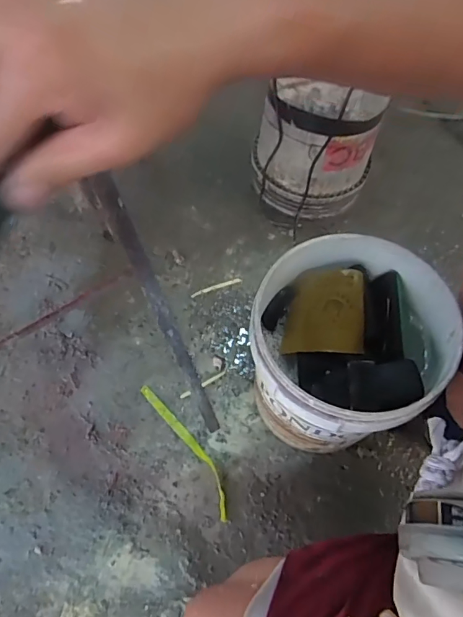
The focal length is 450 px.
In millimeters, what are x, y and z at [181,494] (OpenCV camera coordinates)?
(-95, 359, 833)

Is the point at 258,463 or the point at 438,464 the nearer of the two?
the point at 438,464

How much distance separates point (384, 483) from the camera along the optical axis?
85.5 cm

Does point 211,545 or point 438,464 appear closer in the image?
point 438,464

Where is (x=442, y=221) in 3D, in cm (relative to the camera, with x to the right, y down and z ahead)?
(54.9, -22.4, 120.0)

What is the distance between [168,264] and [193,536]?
1.994 feet

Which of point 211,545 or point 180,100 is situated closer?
point 180,100

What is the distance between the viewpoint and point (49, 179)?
21.6 centimetres

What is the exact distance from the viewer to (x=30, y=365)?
0.961 meters

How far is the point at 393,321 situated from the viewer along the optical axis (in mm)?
722

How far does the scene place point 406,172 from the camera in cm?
124.8

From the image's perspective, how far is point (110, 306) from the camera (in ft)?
3.387

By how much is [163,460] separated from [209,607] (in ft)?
1.137

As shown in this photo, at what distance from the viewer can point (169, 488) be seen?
0.840 metres

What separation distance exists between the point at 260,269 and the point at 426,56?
824mm

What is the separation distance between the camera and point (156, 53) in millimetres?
199

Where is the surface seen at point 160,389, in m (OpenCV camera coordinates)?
(-0.151, 0.174, 0.935)

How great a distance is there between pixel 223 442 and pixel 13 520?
0.425m

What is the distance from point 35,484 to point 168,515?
10.65 inches

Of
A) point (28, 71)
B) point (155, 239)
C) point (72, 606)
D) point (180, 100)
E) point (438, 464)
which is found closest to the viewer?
point (28, 71)

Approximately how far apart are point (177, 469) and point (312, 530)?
0.279m

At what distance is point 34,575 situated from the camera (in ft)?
2.508

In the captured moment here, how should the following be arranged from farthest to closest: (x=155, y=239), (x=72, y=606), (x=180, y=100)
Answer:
(x=155, y=239) → (x=72, y=606) → (x=180, y=100)
